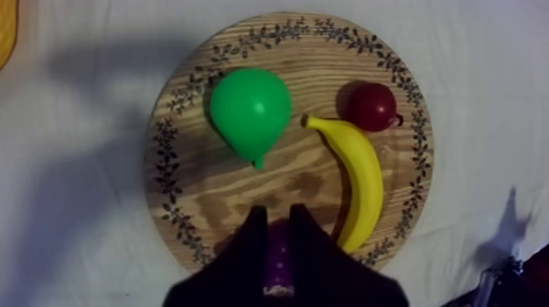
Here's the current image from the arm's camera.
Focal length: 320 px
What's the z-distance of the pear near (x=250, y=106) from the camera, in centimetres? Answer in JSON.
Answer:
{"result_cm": 25.7}
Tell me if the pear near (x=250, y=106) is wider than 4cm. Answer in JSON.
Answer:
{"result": true}
